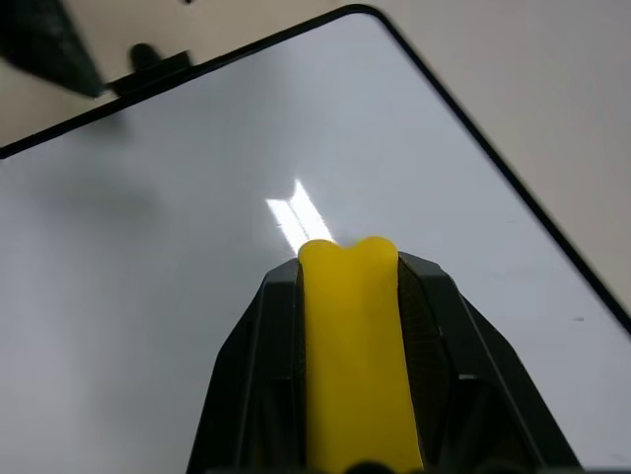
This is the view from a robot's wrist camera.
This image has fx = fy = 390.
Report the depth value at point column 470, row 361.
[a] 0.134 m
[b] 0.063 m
b
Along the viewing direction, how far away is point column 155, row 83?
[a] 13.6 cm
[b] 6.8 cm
a
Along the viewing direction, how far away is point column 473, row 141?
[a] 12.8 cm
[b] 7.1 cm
a
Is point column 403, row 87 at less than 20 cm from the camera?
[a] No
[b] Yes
b
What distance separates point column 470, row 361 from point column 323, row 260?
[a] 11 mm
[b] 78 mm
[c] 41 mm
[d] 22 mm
c
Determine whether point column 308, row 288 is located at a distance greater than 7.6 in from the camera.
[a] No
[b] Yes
a
